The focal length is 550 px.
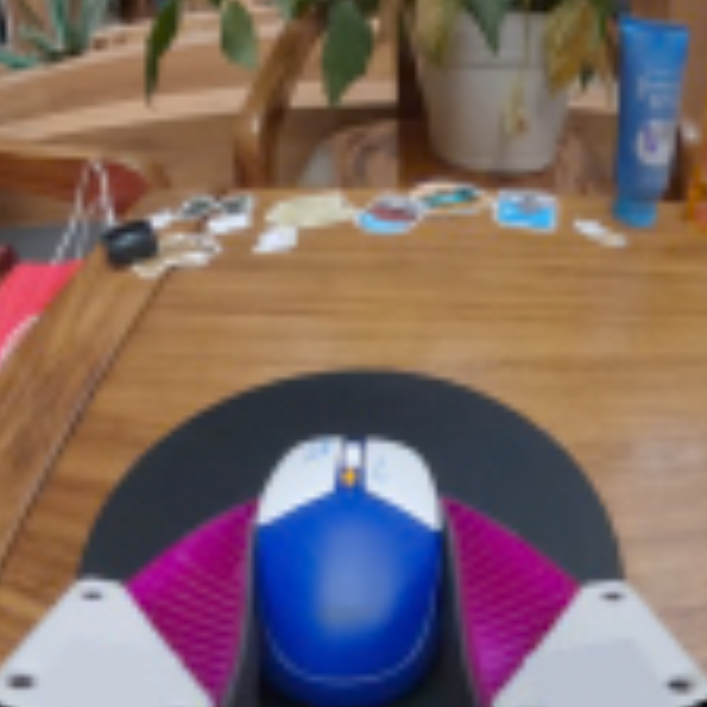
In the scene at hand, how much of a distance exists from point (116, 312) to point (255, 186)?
42.3cm

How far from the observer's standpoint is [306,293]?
33.9 centimetres

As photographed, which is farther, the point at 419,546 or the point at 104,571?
the point at 104,571

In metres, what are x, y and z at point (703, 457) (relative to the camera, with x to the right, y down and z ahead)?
(0.166, 0.054, 0.221)

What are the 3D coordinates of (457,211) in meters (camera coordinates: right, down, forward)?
(0.081, -0.108, 0.411)

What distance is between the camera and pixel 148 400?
0.274m

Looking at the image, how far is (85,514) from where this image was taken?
0.725ft

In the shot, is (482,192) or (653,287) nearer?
(653,287)

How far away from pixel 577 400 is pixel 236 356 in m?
0.180

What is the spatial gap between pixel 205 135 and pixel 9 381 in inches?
49.03

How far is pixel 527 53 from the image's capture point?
2.159ft

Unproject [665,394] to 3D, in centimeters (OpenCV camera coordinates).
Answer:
(16.2, 2.5, 25.4)

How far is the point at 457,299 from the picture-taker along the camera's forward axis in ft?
1.067

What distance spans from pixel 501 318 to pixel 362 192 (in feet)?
0.623

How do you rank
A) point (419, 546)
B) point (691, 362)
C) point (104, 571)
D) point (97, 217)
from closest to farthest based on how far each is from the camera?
point (419, 546) < point (104, 571) < point (691, 362) < point (97, 217)

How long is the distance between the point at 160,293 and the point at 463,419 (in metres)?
0.213

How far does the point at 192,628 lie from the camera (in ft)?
0.313

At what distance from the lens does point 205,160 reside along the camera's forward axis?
1408mm

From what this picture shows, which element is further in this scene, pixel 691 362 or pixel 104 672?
pixel 691 362

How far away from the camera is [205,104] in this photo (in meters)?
1.395

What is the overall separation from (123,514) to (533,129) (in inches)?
30.11

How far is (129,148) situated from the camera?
1409mm

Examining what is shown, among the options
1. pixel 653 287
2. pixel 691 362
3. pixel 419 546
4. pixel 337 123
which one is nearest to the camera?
pixel 419 546
